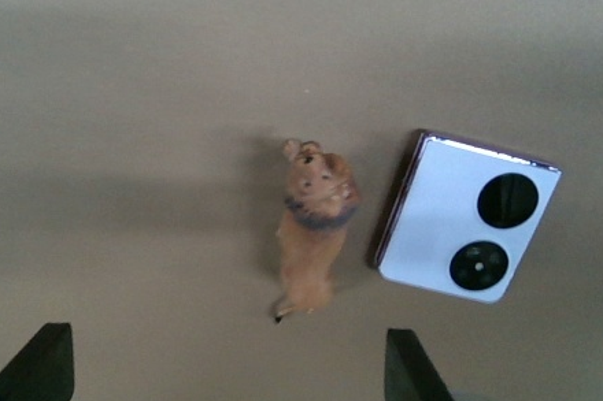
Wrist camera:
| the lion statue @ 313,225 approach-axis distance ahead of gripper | 5.3 cm |
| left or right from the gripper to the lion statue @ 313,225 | right |
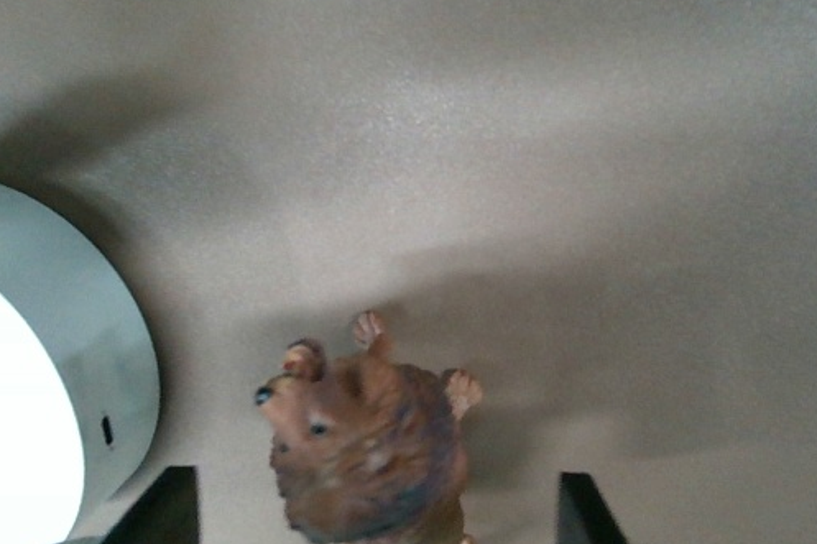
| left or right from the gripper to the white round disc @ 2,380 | left |
